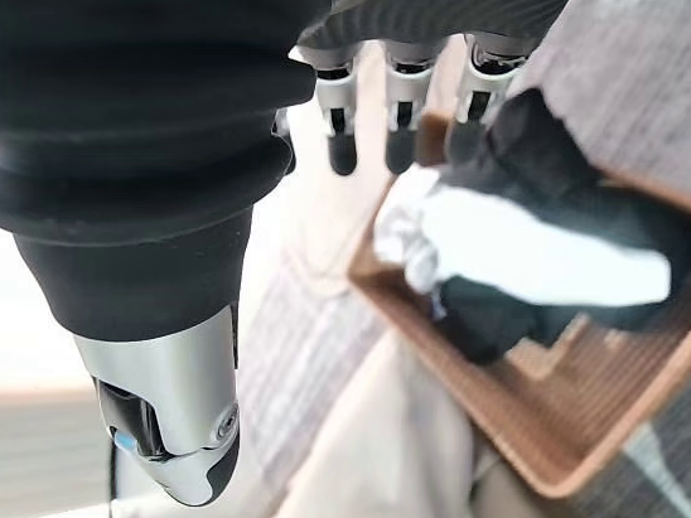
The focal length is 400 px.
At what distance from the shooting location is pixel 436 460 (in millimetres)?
412

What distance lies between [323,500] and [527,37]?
1.445 ft

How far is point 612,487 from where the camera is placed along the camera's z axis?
0.505 meters

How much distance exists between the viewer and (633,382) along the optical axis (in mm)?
392

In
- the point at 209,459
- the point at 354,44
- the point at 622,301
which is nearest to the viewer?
the point at 209,459

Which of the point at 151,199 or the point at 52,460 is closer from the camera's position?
the point at 151,199

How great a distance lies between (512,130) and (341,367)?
0.677 meters

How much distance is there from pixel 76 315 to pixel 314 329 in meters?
0.976

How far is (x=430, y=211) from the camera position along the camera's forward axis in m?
0.468

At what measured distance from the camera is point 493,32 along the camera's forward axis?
0.358 feet

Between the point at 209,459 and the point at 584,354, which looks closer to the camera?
the point at 209,459

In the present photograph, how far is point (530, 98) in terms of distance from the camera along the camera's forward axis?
374mm

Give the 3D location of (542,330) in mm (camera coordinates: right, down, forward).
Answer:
(227, 82, 457)

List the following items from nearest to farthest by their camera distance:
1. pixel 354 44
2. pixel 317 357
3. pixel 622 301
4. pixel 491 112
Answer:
1. pixel 354 44
2. pixel 491 112
3. pixel 622 301
4. pixel 317 357

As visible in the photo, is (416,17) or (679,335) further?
(679,335)

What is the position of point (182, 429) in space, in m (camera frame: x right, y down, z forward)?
(-0.029, 0.030, 0.070)

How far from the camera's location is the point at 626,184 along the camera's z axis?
13.82 inches

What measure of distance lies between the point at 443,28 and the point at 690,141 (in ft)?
1.863

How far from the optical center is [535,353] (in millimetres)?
475

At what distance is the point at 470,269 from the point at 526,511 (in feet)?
0.802

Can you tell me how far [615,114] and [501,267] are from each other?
1.091 ft

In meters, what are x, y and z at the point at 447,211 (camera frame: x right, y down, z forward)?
(0.116, -0.055, 0.454)

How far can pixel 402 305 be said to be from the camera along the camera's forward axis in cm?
57.3
